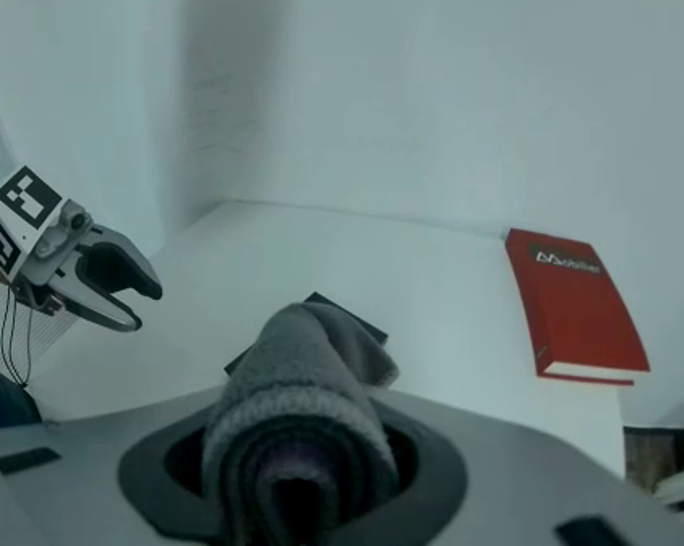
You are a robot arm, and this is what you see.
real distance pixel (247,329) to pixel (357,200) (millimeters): 337
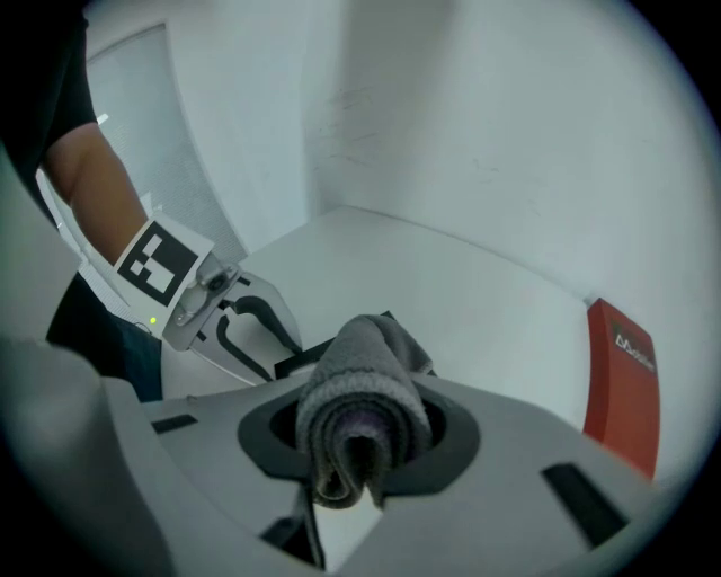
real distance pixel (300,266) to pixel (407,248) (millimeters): 211
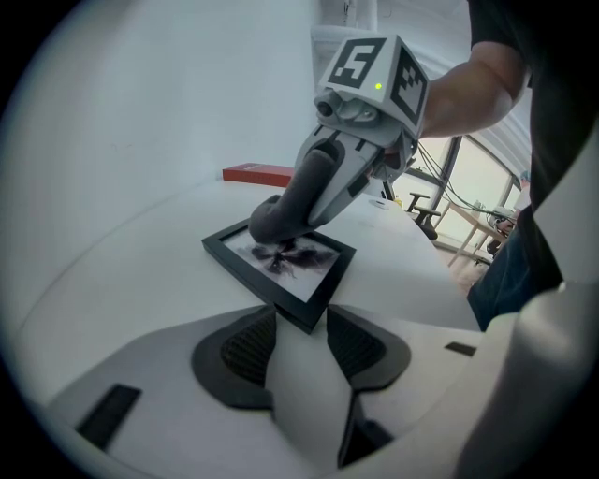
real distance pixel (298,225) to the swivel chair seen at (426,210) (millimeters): 1348
